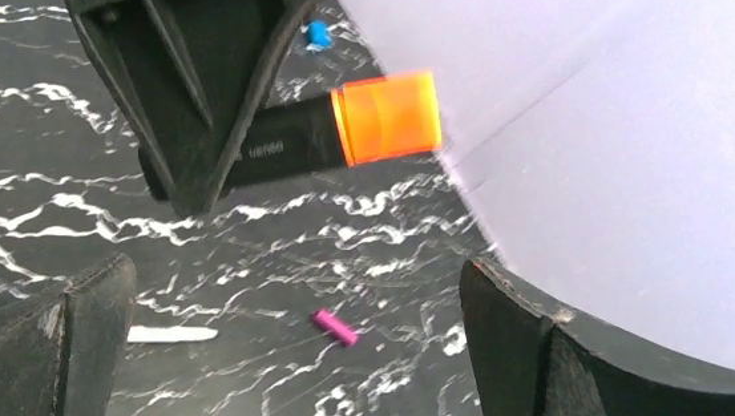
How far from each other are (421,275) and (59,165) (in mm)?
378

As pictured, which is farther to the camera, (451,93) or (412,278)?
(451,93)

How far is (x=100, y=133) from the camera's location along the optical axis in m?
0.458

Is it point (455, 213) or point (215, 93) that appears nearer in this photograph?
point (215, 93)

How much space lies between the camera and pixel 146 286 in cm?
41.0

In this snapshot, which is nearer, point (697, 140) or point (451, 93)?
point (697, 140)

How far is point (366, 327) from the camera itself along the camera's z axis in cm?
53.6

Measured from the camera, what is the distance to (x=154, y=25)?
0.538 feet

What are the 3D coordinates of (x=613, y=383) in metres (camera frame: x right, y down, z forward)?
(0.031, 0.022, 0.075)

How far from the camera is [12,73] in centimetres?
43.4

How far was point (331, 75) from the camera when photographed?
0.751 m

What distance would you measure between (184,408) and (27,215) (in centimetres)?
17.0

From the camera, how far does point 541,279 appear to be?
742 millimetres

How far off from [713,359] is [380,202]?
0.389 m

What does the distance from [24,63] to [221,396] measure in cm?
31.0

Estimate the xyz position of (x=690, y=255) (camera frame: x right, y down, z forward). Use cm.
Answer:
(34.4, 5.1, 64.0)

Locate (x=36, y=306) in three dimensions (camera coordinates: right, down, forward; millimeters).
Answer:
(-60, 18, 101)

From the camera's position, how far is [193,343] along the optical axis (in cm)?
41.0

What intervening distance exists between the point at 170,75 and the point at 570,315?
0.455 feet

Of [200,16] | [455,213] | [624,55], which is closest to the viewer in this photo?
[200,16]

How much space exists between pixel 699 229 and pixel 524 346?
2.026ft

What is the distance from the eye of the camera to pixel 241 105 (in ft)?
0.607

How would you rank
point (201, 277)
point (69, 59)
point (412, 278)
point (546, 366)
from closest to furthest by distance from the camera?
point (546, 366)
point (201, 277)
point (69, 59)
point (412, 278)
